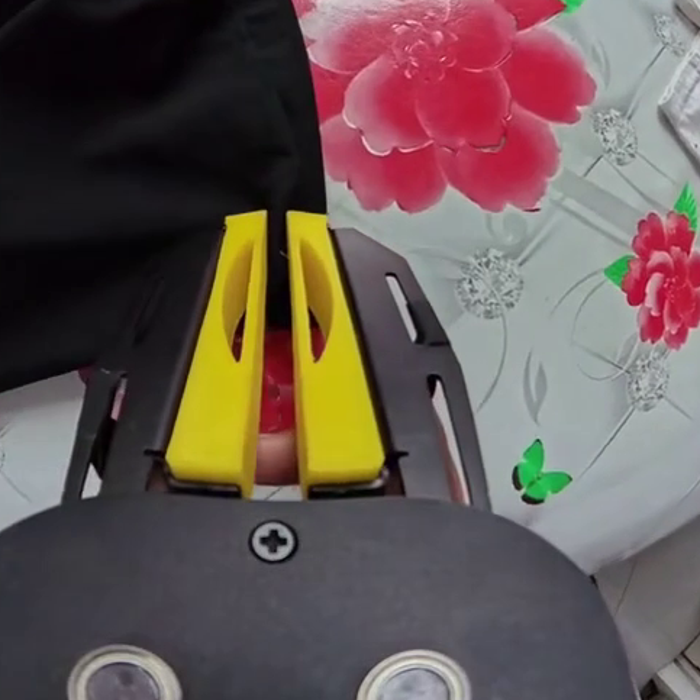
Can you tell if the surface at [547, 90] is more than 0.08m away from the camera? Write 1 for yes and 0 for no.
1
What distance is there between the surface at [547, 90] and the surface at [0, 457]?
0.364m
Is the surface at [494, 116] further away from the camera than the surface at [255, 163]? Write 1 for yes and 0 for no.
1
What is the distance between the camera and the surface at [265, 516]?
0.055m
